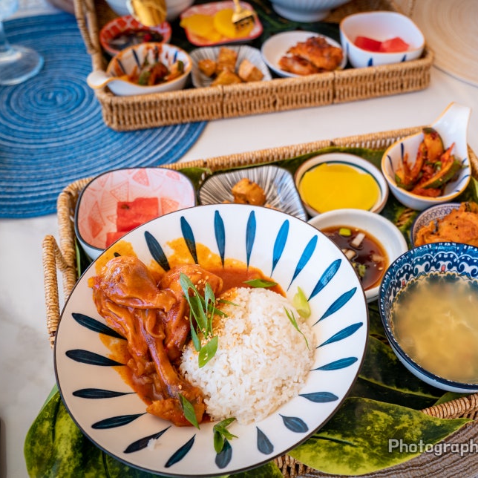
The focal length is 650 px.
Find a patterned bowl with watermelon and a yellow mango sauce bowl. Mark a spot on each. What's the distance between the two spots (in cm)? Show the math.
Patterned bowl with watermelon: pixel (127, 203), depth ≈ 51.0 cm
Yellow mango sauce bowl: pixel (341, 184), depth ≈ 54.0 cm
Difference in the image plane ≈ 17.1 cm
Depth difference = 54.0 - 51.0 = 3.0 cm
Straight-line distance = √(difference in the image plane² + depth difference²) = √(17.1² + 3.0²) = 17.4 cm
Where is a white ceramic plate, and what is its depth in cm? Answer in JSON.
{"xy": [262, 177], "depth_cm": 53.6}
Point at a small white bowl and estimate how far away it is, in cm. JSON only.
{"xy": [410, 148], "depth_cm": 55.1}
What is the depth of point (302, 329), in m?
0.415
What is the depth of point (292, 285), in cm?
43.7
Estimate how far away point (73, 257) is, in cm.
47.1
